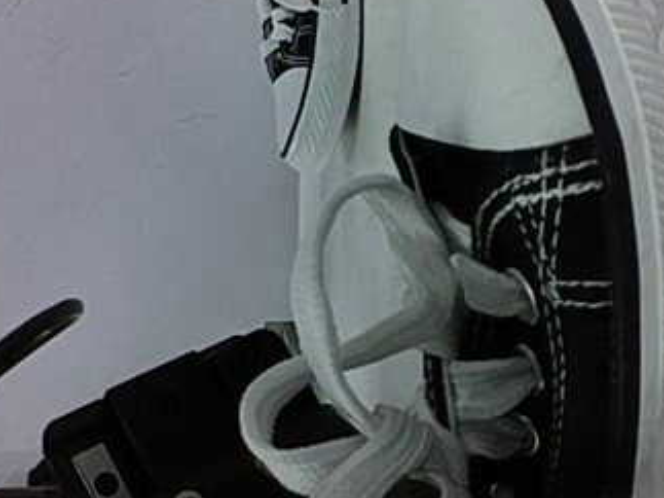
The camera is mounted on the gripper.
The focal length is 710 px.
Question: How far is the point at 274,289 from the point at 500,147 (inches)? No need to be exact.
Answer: 26 inches

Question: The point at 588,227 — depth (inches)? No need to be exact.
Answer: 3 inches

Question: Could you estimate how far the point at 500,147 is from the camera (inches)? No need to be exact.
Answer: 4 inches

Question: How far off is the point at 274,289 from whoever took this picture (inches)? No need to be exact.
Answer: 29 inches

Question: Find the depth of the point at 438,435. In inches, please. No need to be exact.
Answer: 5 inches

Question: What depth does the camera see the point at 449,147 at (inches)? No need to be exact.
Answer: 5 inches

